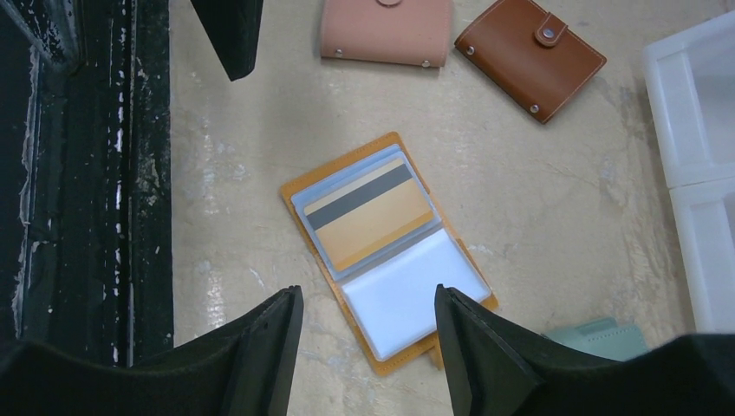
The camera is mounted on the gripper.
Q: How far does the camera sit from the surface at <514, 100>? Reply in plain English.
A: From the viewpoint of this photo, the surface at <514, 100> is 32.5 cm away.
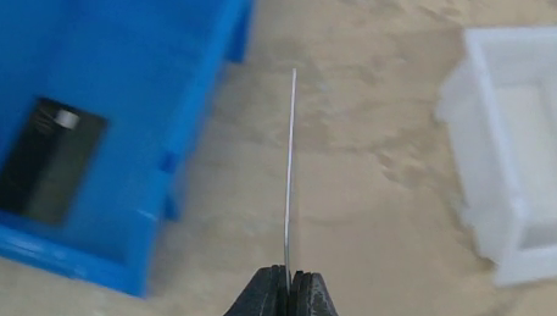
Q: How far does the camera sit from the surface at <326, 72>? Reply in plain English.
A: From the viewpoint of this photo, the surface at <326, 72> is 43.7 cm away.
